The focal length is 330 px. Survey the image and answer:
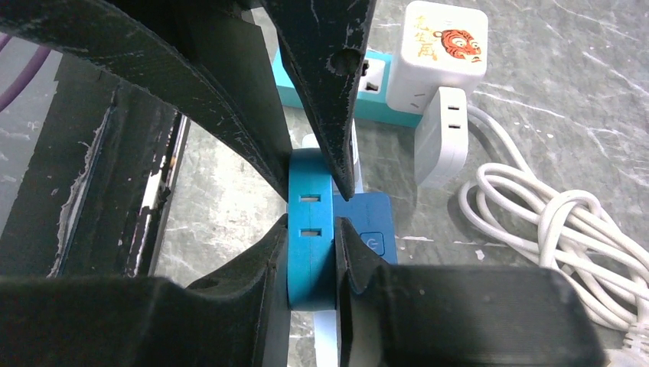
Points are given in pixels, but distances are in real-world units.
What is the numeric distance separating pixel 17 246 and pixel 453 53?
36.0 cm

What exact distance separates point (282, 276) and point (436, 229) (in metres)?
0.198

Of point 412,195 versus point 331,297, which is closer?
point 331,297

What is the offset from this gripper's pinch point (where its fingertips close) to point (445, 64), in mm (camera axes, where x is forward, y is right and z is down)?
(59, 78, -93)

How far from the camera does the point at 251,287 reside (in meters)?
0.069

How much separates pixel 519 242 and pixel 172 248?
0.268 metres

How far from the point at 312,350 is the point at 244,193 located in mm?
134

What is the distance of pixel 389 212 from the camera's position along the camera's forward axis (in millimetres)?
186

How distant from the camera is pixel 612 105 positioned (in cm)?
30.0

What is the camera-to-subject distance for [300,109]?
11.96 inches

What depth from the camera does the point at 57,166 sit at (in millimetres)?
285

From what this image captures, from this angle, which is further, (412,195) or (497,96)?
(497,96)

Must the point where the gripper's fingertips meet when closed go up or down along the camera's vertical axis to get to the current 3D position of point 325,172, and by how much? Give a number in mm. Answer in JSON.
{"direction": "up", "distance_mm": 22}

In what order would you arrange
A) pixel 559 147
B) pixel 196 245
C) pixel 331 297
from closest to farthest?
pixel 331 297, pixel 196 245, pixel 559 147

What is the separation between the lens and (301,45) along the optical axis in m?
0.069

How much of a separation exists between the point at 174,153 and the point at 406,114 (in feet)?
0.670

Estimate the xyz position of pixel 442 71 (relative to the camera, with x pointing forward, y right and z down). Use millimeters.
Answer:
(209, 71, -70)

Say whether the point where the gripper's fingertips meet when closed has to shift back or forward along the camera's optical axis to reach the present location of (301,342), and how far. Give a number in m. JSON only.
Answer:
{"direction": "forward", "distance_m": 0.094}

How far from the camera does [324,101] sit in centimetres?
8.8

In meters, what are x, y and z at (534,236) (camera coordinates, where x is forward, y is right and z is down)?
(0.264, 0.163, 0.044)

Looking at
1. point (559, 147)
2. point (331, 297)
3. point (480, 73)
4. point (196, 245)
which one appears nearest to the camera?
point (331, 297)

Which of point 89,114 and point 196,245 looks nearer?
point 196,245

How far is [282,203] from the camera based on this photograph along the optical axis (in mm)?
277

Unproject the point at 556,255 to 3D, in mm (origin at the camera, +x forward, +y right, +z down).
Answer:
(231, 158, 52)

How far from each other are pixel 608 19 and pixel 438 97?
0.267m

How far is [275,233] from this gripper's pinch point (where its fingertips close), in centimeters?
3.5

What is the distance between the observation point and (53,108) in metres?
0.304
